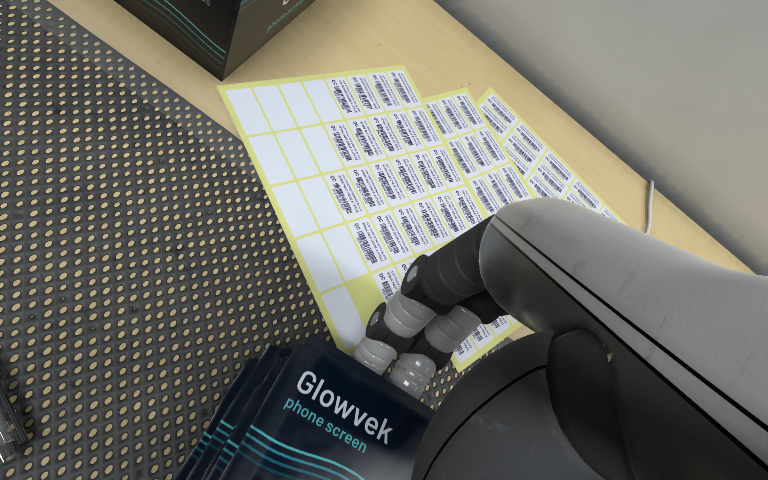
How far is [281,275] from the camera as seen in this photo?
0.293 metres

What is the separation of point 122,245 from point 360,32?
264 millimetres

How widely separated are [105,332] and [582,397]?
0.233 m

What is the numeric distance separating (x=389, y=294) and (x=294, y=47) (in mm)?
206

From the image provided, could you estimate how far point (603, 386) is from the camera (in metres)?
0.090

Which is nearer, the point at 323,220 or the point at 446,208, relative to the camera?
the point at 323,220

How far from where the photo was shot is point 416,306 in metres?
0.225

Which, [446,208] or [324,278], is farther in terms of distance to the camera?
[446,208]

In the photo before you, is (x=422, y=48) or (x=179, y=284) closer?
(x=179, y=284)

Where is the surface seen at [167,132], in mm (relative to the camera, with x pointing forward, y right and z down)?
(296, -135, -67)

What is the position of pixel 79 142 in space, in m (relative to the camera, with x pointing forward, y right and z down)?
(0.270, -0.173, -0.055)

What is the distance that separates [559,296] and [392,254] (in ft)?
0.735

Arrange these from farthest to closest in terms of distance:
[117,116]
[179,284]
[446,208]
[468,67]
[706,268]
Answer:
[468,67], [446,208], [117,116], [179,284], [706,268]

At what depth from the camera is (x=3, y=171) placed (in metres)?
0.248

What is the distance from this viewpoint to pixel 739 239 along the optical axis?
1.773ft

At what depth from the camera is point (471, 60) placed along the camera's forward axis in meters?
0.462

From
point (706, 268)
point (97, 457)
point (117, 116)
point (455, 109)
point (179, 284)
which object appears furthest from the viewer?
point (455, 109)

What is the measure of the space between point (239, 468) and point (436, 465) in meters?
0.123

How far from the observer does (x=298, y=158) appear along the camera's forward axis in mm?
330

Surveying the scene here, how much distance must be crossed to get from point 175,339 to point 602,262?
0.222 metres

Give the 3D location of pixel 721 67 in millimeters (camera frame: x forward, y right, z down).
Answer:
(421, 299, -153)

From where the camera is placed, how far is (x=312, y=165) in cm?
33.3

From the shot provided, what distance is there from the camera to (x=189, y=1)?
28.6cm
